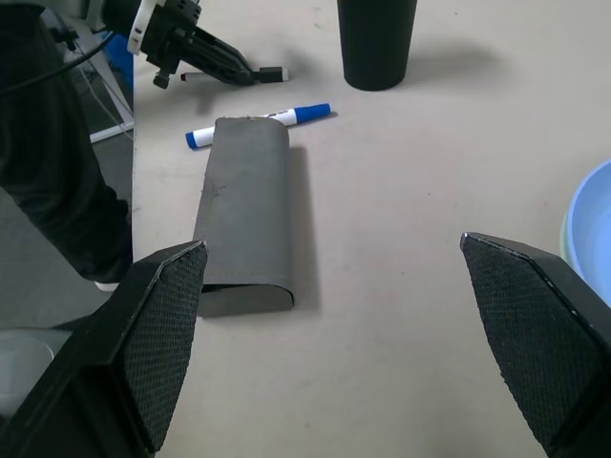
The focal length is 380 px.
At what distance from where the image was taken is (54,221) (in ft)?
2.696

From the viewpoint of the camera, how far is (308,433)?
18.0cm

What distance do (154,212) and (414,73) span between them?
0.899 feet

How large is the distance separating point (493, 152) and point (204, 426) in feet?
0.869

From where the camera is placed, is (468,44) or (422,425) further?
(468,44)

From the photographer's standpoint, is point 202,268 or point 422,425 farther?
point 422,425

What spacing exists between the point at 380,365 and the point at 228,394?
8.1 cm

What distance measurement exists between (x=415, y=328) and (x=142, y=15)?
1.078ft

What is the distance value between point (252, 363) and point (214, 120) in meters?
0.241

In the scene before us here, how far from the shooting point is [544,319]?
68 millimetres

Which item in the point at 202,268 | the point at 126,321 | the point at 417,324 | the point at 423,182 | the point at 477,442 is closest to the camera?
the point at 126,321

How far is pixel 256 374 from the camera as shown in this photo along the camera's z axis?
0.661 ft

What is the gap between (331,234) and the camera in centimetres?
25.5

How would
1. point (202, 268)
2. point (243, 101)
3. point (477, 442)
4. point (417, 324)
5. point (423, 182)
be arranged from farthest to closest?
point (243, 101), point (423, 182), point (417, 324), point (477, 442), point (202, 268)

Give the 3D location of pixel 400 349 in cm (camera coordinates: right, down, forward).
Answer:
(5.2, 6.5, 19.8)

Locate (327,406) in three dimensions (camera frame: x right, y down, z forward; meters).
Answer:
(0.013, 0.089, 0.186)

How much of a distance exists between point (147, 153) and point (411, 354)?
11.05 inches

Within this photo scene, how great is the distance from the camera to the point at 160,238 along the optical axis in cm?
27.4

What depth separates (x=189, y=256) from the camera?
0.091 metres

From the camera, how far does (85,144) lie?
0.815 metres

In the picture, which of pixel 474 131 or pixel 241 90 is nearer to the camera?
pixel 474 131

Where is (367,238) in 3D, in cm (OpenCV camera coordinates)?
(4.3, 0.7, 24.8)

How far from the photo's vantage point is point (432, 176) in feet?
0.900
